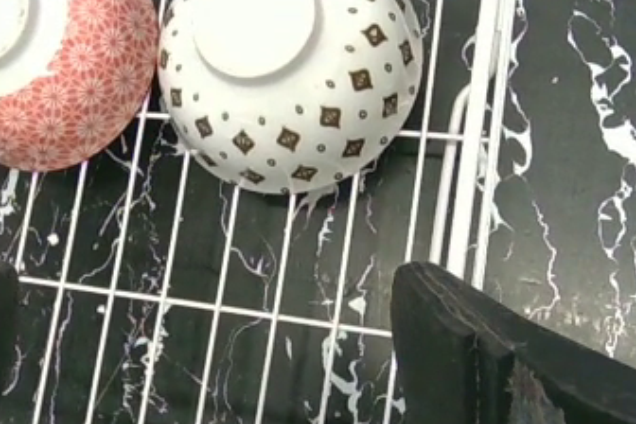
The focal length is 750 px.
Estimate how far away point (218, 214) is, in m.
0.382
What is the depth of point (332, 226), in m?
0.363
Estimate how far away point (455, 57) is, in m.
0.360
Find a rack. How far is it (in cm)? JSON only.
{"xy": [453, 154], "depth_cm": 34.6}
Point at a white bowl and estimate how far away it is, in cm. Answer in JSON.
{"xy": [288, 36], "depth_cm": 27.5}
